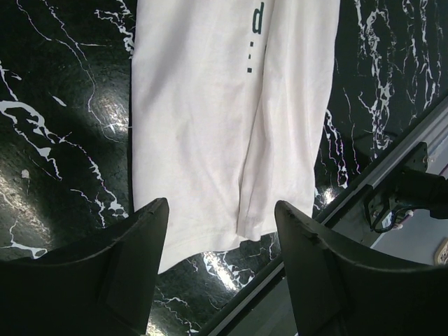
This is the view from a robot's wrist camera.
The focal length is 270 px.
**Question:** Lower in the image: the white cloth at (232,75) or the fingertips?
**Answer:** the fingertips

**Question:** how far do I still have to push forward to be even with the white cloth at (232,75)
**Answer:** ~16.3 centimeters

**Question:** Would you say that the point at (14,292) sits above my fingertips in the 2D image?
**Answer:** no

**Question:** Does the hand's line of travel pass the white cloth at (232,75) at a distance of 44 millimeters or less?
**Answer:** yes

